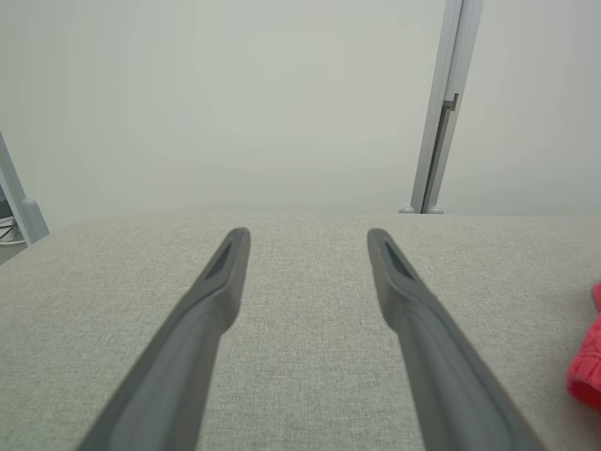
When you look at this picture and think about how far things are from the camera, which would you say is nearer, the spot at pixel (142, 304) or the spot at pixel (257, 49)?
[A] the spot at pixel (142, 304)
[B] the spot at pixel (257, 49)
A
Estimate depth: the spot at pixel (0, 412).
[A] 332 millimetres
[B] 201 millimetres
B
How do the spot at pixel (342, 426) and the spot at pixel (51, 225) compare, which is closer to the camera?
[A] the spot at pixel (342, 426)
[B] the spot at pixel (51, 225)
A
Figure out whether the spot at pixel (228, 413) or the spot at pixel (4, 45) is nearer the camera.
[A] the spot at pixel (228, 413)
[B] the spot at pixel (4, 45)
A
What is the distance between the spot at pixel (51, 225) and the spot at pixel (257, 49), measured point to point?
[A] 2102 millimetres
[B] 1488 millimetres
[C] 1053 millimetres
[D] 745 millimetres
D
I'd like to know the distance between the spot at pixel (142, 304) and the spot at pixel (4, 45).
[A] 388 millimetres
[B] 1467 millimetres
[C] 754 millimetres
C
